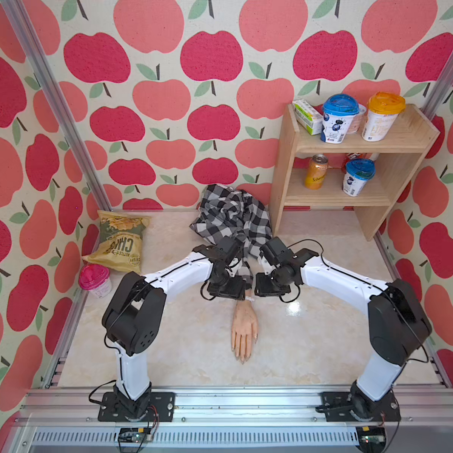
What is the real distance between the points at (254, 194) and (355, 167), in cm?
40.3
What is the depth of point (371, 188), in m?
0.970
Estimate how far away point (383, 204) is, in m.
0.965
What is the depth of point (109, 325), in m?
0.515
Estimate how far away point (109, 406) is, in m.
0.757
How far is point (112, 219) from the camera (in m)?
1.089
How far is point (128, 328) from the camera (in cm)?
50.0
